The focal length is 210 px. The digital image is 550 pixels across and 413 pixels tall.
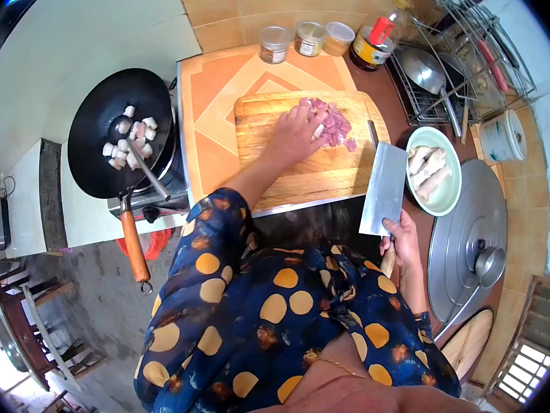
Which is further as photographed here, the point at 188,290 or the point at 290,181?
the point at 290,181

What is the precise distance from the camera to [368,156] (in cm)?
48.9

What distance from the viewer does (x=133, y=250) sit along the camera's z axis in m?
0.337

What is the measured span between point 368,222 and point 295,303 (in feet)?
0.812

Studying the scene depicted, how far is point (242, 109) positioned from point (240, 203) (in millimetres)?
283

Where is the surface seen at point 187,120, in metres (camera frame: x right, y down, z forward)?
(-0.225, -0.224, 0.484)

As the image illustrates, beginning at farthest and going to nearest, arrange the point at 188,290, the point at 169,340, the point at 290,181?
the point at 290,181 → the point at 188,290 → the point at 169,340

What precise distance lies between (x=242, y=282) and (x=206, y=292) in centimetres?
5.1

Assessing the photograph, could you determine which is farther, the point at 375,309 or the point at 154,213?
the point at 154,213

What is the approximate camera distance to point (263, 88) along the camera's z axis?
492 mm

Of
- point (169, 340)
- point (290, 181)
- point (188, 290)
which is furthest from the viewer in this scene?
point (290, 181)

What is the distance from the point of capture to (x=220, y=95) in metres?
0.483

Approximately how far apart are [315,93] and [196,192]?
390 mm

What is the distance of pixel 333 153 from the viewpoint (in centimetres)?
48.6

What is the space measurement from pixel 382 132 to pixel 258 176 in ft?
1.232

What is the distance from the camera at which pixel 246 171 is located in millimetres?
350

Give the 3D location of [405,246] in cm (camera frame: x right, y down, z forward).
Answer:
(23.4, 7.2, 32.5)

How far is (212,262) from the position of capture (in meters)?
0.236

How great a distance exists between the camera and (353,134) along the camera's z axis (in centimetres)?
48.6

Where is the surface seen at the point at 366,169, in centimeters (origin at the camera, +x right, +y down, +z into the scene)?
(22.8, -9.1, 48.8)

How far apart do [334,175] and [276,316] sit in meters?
0.376

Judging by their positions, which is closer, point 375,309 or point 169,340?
point 169,340

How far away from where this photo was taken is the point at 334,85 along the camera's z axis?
638 millimetres
